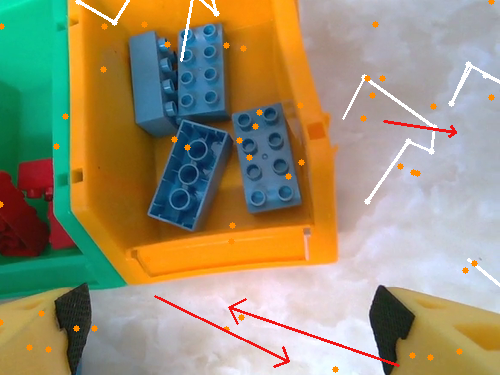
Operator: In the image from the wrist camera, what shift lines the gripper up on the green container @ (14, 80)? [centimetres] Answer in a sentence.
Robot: To face the green container @ (14, 80) head-on, the hand should translate 17.4 cm to the left and 2.6 cm up.
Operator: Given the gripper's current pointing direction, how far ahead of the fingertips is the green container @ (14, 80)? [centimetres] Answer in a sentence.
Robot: Counting only the direction the gripper points, the green container @ (14, 80) is ahead of the jaw tips by 21.2 cm.
